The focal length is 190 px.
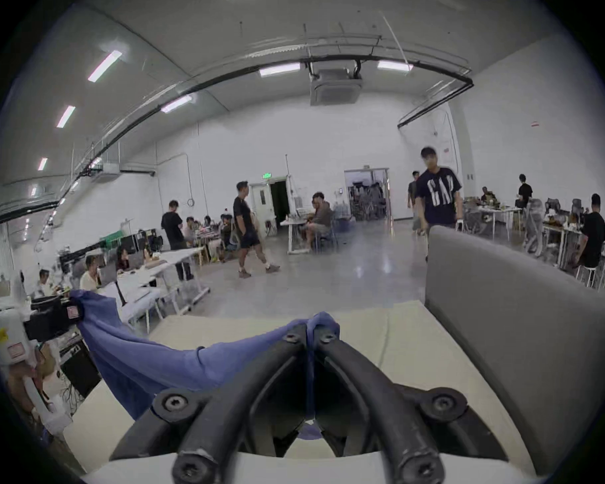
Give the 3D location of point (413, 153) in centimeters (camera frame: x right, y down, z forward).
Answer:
(429.6, -345.9, 602.4)

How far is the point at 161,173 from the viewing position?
6.671 metres

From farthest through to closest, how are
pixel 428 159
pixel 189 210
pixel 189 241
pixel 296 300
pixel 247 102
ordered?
pixel 189 210, pixel 247 102, pixel 189 241, pixel 296 300, pixel 428 159

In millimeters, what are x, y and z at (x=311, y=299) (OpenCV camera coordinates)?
(112, 729, 2322)

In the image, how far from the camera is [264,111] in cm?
601.8

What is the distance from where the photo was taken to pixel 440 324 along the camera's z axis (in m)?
0.792

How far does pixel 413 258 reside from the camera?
3.096 metres

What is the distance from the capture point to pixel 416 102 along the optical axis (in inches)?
211.65

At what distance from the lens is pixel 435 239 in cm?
87.9

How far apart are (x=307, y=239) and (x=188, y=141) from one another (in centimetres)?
677.3

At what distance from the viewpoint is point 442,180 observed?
1.654 metres

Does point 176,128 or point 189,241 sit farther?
point 176,128

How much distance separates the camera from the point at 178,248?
3.328 metres

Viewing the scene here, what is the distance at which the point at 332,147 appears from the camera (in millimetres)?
6243

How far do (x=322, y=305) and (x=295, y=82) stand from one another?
22.132 ft

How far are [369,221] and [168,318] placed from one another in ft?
22.501

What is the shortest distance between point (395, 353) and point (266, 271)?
3.032 metres

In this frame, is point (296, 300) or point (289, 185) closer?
point (296, 300)

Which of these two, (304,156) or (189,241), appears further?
(304,156)

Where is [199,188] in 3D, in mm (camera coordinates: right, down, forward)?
(-4190, -2188, 6774)

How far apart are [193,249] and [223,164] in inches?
199.54

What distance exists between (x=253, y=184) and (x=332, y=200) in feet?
9.712

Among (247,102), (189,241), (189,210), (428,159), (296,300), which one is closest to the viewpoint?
(428,159)
